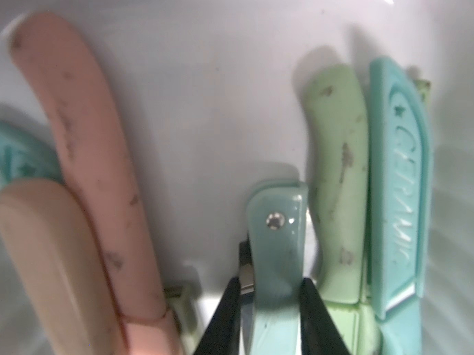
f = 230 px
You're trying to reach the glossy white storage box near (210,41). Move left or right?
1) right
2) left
2
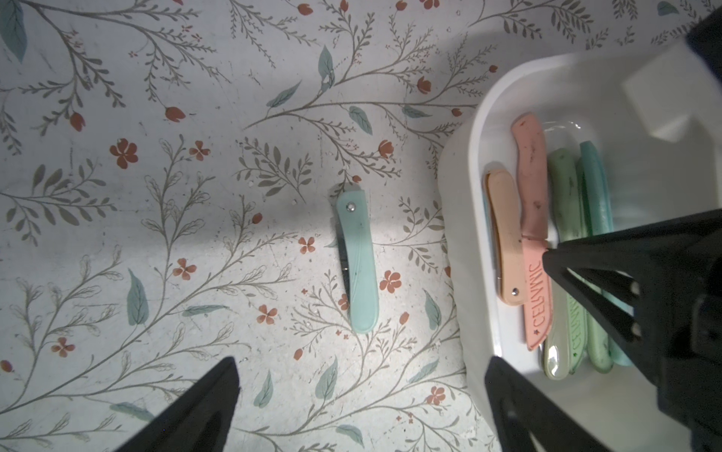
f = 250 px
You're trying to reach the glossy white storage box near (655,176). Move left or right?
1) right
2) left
1
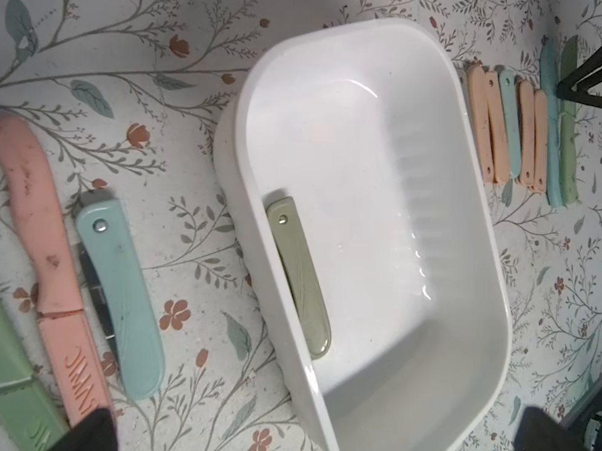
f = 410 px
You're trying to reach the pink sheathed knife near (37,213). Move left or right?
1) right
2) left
2
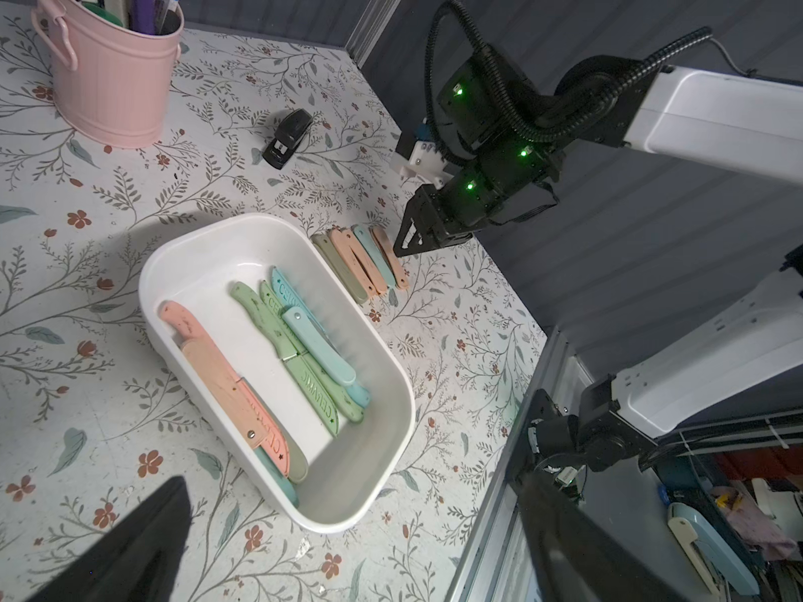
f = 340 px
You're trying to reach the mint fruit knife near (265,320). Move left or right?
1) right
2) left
2
